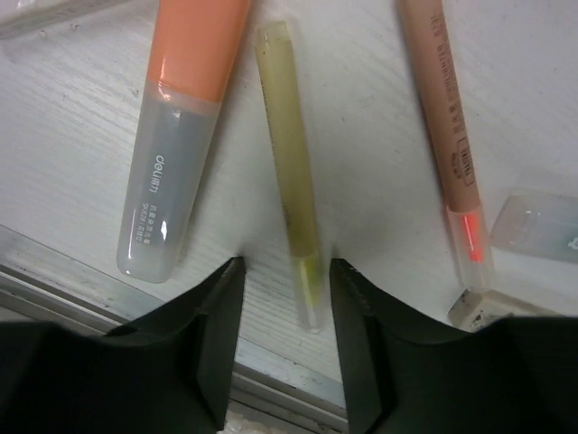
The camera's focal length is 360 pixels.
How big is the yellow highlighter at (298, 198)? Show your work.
Real span ≈ 12.6 cm
Edge pixels: (269, 23), (320, 329)
Span in the image = sqrt((320 - 269)^2 + (329 - 23)^2) = 310 px
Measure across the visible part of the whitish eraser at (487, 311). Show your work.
Real span ≈ 4.6 cm
Edge pixels: (450, 311), (552, 311)
Span in the image = 552 - 450 = 102 px
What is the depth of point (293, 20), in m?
0.109
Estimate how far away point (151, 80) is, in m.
0.104
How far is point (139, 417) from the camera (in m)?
0.056
